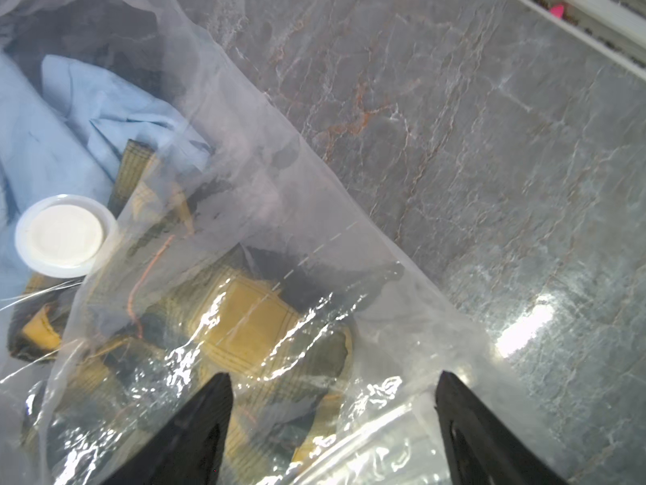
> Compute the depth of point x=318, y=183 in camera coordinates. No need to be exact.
approx. 20 centimeters
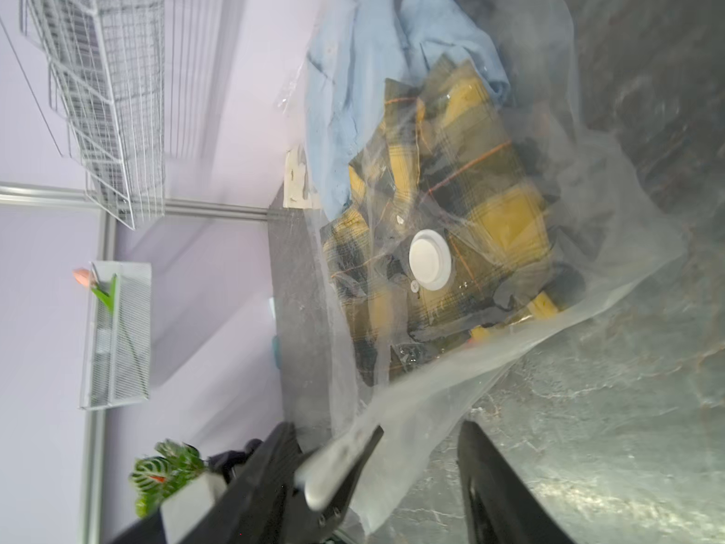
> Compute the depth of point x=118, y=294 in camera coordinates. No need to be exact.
approx. 70 centimeters
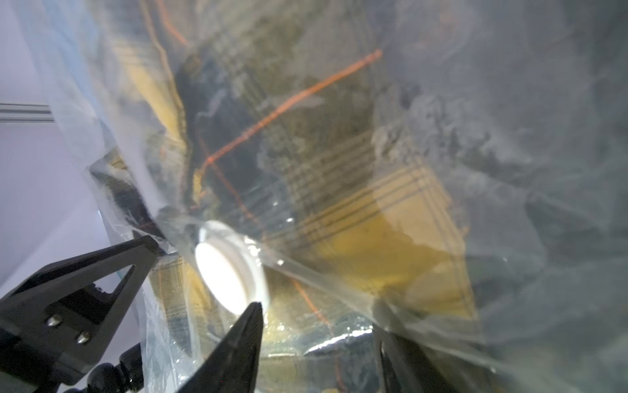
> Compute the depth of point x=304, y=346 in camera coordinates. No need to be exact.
approx. 12 centimeters
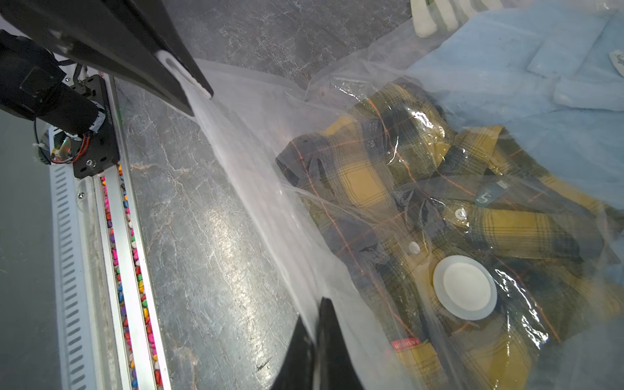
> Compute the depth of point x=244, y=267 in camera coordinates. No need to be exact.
approx. 29 centimeters
